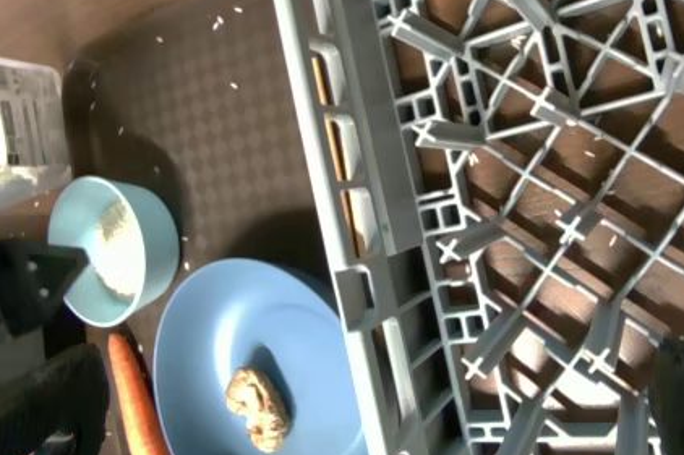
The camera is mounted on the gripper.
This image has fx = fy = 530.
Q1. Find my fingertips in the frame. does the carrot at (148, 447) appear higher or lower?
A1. Lower

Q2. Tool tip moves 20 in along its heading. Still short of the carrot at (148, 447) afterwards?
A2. No

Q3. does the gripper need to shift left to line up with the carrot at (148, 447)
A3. Yes

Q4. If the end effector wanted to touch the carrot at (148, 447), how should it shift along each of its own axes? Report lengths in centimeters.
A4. Left 19.8 cm / down 30.5 cm / forward 23.7 cm

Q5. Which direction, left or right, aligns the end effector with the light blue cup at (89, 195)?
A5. Left

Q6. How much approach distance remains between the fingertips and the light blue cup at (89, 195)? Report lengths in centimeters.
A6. Roughly 32.3 cm

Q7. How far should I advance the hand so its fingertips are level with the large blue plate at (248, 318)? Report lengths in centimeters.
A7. Roughly 24.6 cm

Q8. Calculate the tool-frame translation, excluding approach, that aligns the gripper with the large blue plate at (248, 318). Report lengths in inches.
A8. Left 4.0 in / down 7.0 in

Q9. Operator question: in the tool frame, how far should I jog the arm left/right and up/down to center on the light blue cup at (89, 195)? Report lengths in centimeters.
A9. Left 24.6 cm / down 11.1 cm

